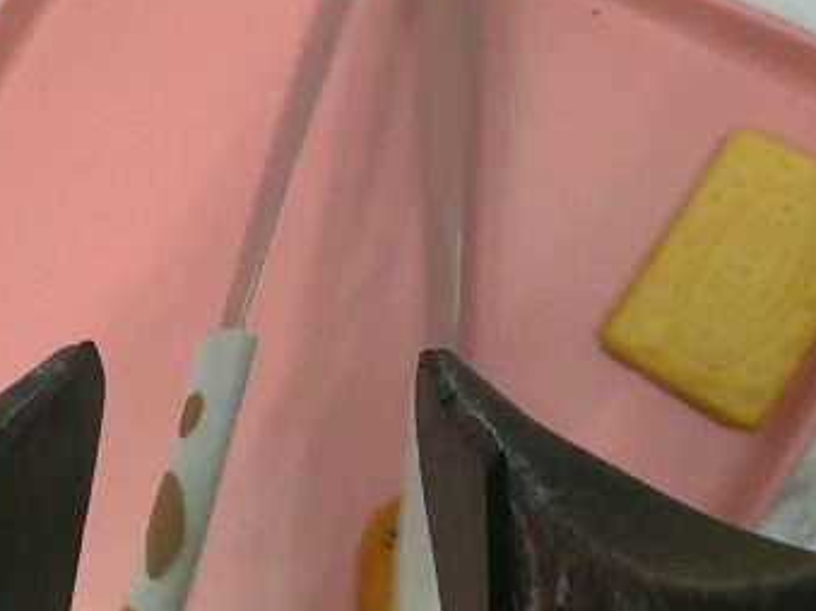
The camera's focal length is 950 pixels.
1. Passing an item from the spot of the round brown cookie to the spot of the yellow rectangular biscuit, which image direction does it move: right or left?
right
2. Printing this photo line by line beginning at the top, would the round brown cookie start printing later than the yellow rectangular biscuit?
yes
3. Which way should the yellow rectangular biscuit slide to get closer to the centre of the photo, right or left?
left
